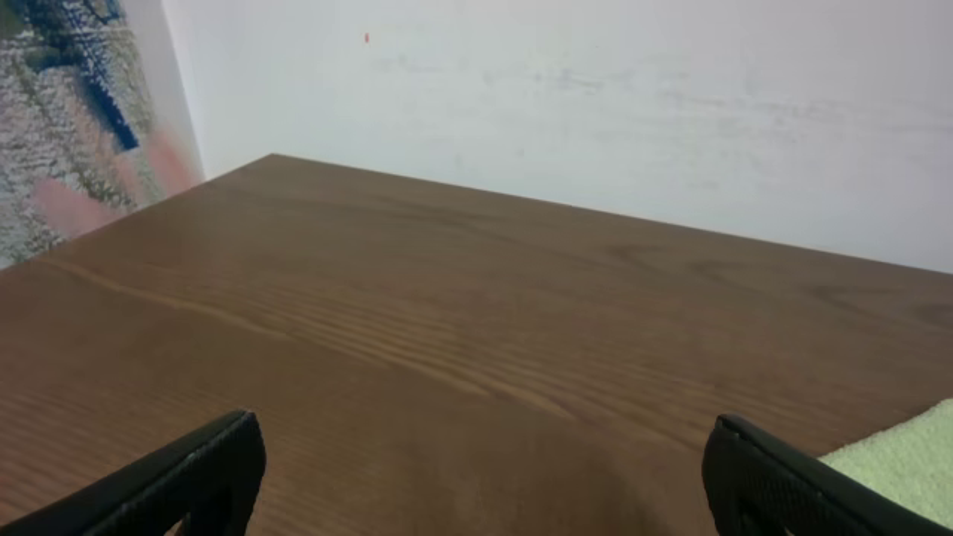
From the hand camera, give the green cloth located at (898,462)'s vertical offset from the gripper centerline.
[1] up: 17.1 cm
[2] down: 17.1 cm
Answer: [2] down: 17.1 cm
Right or left: which way to slide the gripper toward the green cloth?
[1] left
[2] right
Answer: [2] right
What's the approach distance from the fingertips to the green cloth?
[1] 8.5 cm
[2] 14.7 cm
[3] 4.9 cm
[4] 2.8 cm
Answer: [2] 14.7 cm
